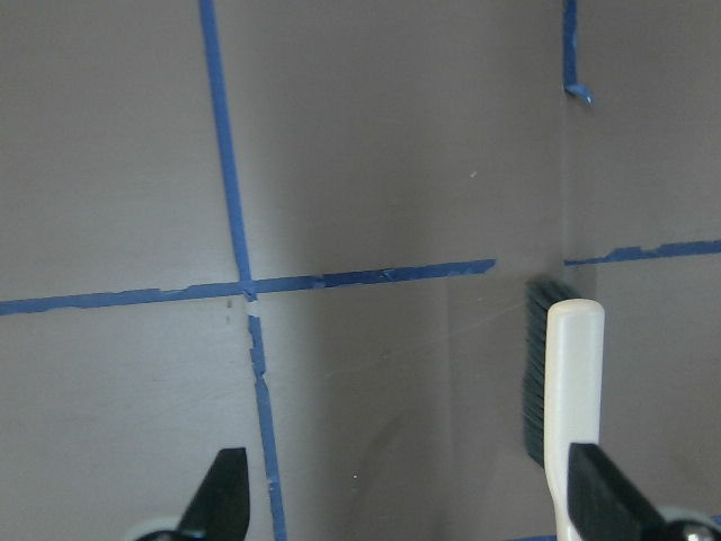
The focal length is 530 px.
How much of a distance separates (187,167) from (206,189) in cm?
1.9

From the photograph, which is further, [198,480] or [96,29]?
[198,480]

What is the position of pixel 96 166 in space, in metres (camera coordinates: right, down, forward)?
(-0.185, -0.071, 0.358)

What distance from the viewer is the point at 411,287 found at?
394mm

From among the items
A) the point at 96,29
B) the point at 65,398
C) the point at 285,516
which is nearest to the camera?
the point at 96,29

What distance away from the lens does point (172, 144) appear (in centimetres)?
35.9

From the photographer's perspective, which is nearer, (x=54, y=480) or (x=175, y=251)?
(x=175, y=251)

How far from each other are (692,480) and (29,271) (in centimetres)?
54.4

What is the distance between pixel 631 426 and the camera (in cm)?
42.7

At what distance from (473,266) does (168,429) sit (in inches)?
10.36

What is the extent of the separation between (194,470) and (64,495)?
0.102 meters

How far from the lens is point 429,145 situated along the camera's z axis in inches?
14.63

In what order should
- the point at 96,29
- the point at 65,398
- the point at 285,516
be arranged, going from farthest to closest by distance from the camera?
1. the point at 285,516
2. the point at 65,398
3. the point at 96,29

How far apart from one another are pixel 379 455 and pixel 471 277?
159mm

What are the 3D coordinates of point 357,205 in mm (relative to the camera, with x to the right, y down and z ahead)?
(-8, -47, 378)

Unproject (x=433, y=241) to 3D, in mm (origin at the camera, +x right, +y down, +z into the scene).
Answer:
(47, -22, 388)

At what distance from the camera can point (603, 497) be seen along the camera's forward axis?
0.399ft

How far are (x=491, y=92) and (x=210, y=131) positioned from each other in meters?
0.195

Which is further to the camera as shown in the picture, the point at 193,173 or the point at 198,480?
the point at 198,480

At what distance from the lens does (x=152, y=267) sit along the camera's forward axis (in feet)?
1.237

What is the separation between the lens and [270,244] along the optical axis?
1.245ft

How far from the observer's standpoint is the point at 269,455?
41.4 cm

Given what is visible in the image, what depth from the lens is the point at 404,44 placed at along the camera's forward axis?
0.354 m
